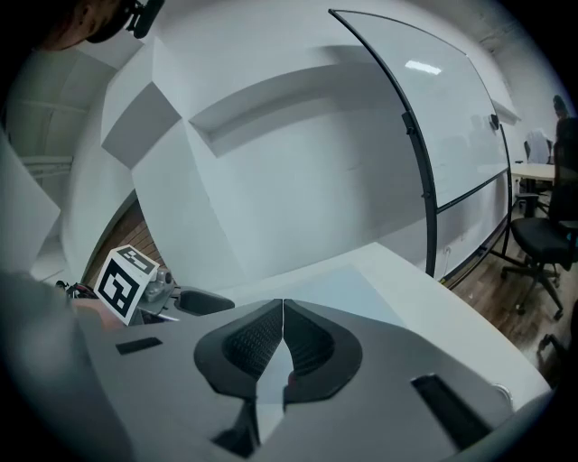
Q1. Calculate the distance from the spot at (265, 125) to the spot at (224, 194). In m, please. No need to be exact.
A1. The spot at (265, 125) and the spot at (224, 194) sit about 0.37 m from each other.

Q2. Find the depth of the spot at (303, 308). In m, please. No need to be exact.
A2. The spot at (303, 308) lies at roughly 0.09 m from the camera.

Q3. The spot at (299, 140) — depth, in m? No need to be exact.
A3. In this image, the depth of the spot at (299, 140) is roughly 0.54 m.

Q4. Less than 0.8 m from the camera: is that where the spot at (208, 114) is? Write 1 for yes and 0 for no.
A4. 1

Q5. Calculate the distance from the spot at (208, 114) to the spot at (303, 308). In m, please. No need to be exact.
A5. Taking depth into account, the spot at (208, 114) and the spot at (303, 308) are 0.72 m apart.

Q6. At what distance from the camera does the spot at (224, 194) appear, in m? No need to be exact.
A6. The depth at the spot at (224, 194) is 0.56 m.

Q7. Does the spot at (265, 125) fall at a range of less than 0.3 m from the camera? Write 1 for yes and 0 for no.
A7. 0

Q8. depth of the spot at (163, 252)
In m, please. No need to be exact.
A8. The range from the camera to the spot at (163, 252) is 0.51 m.

